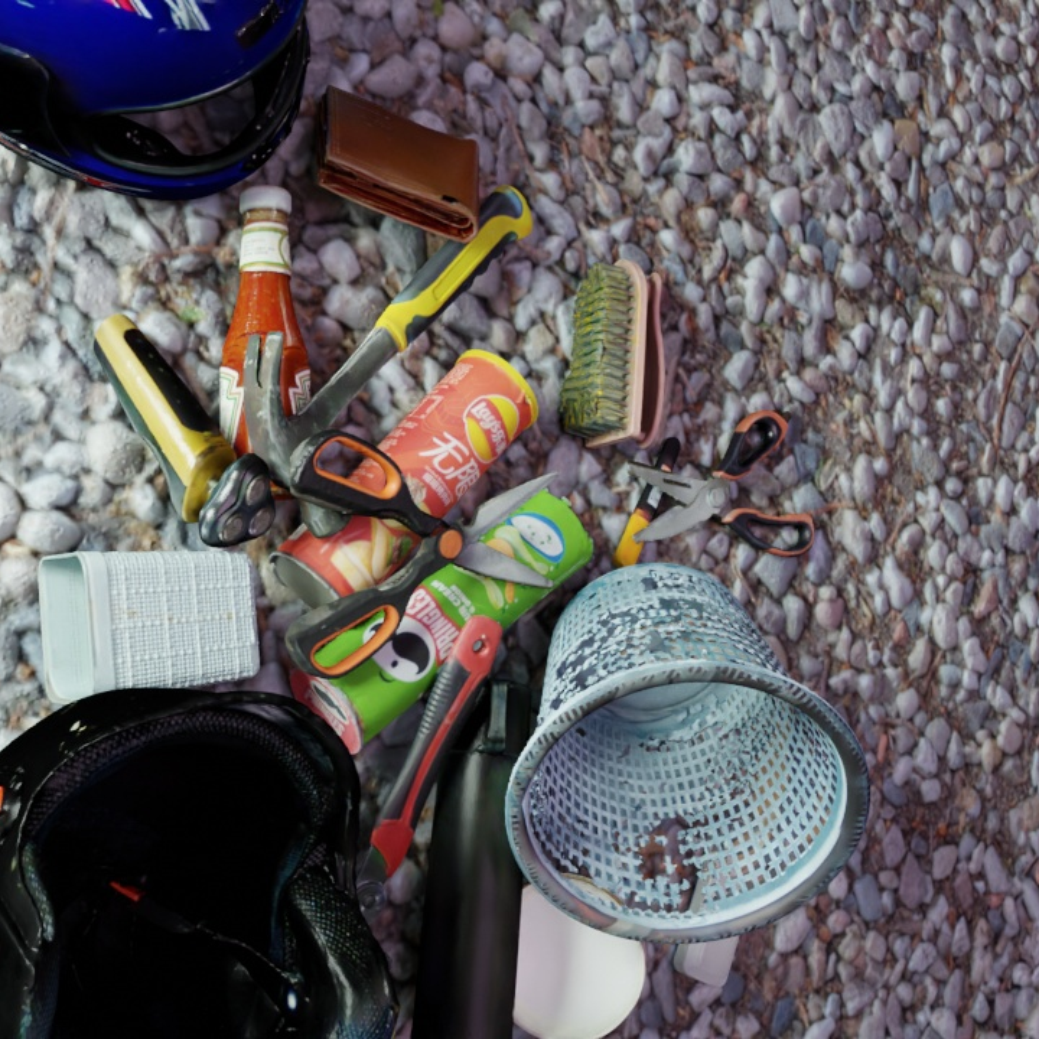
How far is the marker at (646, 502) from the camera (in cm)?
105.4
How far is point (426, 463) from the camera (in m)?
0.876
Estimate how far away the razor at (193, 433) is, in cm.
82.1
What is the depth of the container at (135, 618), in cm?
80.9
